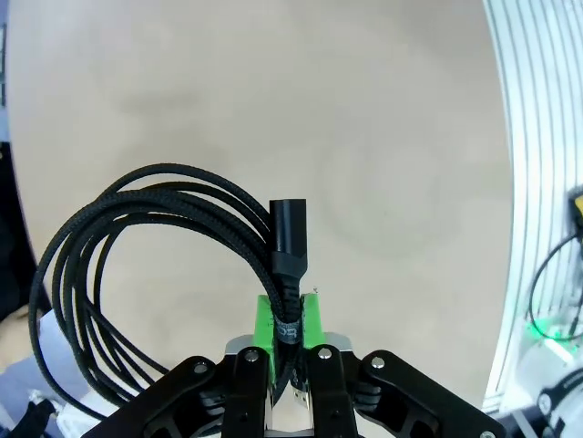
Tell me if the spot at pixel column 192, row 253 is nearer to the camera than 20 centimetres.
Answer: no
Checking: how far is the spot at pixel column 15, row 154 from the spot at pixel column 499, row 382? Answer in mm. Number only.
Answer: 924
